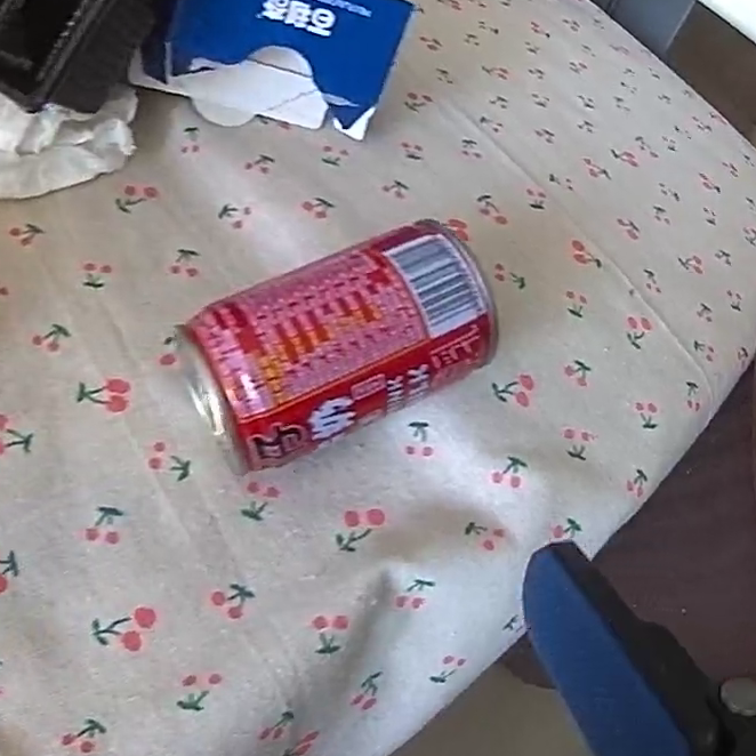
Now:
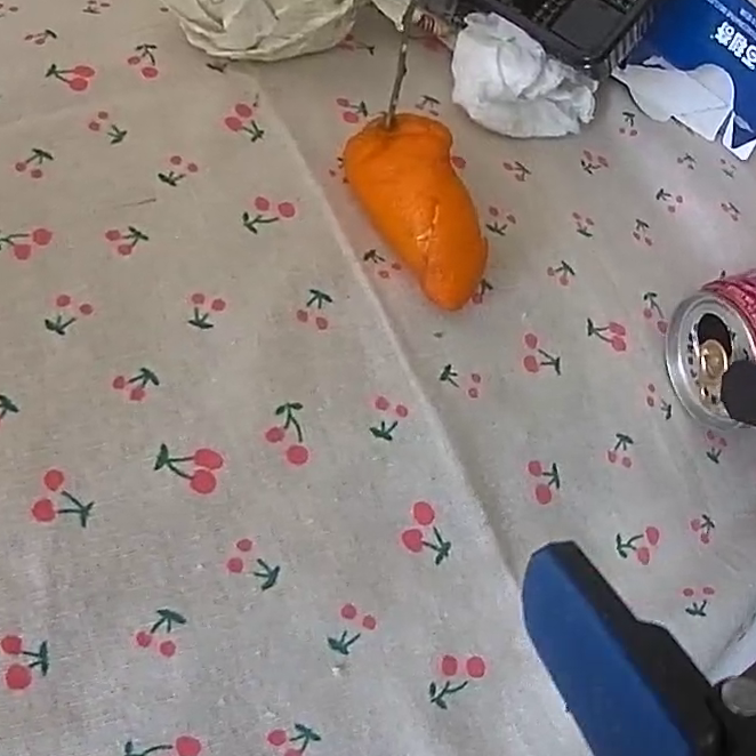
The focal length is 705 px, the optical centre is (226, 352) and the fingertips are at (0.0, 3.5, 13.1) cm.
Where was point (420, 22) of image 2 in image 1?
out of view
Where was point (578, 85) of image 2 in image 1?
[95, 121]
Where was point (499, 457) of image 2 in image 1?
out of view
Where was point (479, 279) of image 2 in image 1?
out of view
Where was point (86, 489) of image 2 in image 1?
out of view
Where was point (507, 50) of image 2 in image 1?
[2, 111]
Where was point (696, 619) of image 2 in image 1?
[187, 713]
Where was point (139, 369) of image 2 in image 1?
out of view
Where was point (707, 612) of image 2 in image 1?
[203, 701]
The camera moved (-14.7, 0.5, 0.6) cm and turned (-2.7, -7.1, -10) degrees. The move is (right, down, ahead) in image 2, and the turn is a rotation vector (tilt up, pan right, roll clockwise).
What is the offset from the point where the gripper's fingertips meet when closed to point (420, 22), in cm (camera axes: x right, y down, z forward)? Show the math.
Same point in image 1: out of view, so can't triangulate
Depth by eye ≈ 26.0 cm
Right of the camera ≈ 8.0 cm
Down from the camera ≈ -13.6 cm
From the fingertips = (right, down, depth) − fingertips = (8.0, -13.6, 26.0) − (0.0, 3.5, 13.1) = (8.0, -17.1, 12.9) cm
If I closed now, would that point be between the fingertips? no
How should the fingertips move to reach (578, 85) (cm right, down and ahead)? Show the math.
Same point in image 1: (95, 121)
Lens distortion: too large to triangulate
Depth by eye ≈ 25.6 cm
Right of the camera ≈ 14.9 cm
Down from the camera ≈ -11.3 cm
From the fingertips = (right, down, depth) − fingertips = (14.9, -11.3, 25.6) − (0.0, 3.5, 13.1) = (14.9, -14.8, 12.5) cm
If I closed now, would that point be between the fingertips? no
